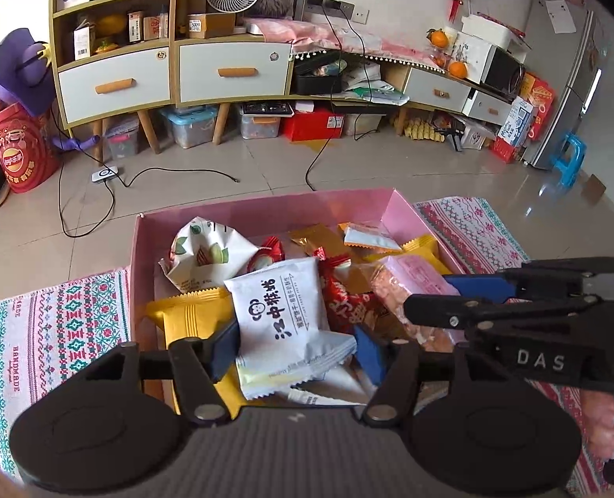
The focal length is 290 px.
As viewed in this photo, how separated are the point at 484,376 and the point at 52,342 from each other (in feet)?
0.90

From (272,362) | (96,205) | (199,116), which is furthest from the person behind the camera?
(199,116)

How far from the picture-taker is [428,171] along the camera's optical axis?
1.17 m

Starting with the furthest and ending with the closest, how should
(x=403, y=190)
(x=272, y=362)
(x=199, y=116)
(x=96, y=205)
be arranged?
(x=403, y=190) → (x=199, y=116) → (x=96, y=205) → (x=272, y=362)

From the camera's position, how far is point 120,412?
0.161 feet

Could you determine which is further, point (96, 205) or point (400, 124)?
point (400, 124)

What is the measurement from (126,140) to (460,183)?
4.535 ft

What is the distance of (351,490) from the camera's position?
3.6 cm

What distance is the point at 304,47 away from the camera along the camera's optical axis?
2.654 feet

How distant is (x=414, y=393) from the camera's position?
67 millimetres

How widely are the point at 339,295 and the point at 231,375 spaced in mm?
79

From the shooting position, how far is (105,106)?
0.67 meters

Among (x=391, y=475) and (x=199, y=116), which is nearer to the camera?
(x=391, y=475)

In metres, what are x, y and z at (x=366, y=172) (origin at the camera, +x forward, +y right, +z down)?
(1.043, 0.222, -0.282)

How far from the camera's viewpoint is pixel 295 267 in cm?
15.9

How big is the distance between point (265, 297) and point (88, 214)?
81.1 centimetres

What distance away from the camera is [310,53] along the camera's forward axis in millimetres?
837

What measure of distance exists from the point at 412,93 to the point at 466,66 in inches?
19.21

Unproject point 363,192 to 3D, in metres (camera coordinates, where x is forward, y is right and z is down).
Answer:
(0.284, 0.056, -0.056)

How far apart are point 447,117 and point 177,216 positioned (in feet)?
5.53

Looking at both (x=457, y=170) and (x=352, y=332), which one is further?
(x=457, y=170)

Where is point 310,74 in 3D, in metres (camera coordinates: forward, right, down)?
(0.901, 0.016, -0.615)

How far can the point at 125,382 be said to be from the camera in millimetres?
64
